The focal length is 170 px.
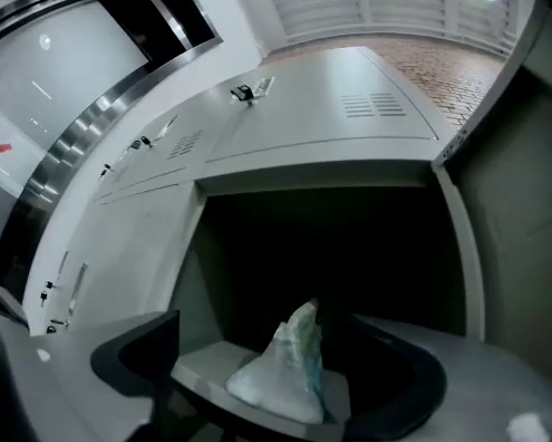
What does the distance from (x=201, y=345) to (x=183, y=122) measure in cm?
46.1

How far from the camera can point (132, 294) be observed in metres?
0.13

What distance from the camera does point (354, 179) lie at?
0.14 metres

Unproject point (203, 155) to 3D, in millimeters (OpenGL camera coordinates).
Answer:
(-100, 93, -217)

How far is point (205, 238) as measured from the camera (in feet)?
0.67

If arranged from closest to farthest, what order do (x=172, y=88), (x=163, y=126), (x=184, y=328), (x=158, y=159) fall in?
(x=184, y=328), (x=158, y=159), (x=163, y=126), (x=172, y=88)

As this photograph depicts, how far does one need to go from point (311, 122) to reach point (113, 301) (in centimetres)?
31.9

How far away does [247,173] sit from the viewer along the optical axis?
17.2 centimetres

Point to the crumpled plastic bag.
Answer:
(288, 371)

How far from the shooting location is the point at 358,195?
0.16 m

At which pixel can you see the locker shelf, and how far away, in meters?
[201,366], 0.137 meters

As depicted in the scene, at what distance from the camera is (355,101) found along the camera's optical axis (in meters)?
0.18

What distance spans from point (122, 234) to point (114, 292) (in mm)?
92

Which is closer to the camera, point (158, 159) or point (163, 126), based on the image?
point (158, 159)

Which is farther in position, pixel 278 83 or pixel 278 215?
pixel 278 83

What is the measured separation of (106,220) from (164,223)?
0.23 m

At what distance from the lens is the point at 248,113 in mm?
242

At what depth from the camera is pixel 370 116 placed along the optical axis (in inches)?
6.26

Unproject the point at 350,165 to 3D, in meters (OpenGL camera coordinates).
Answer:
(0.065, 0.048, -0.139)
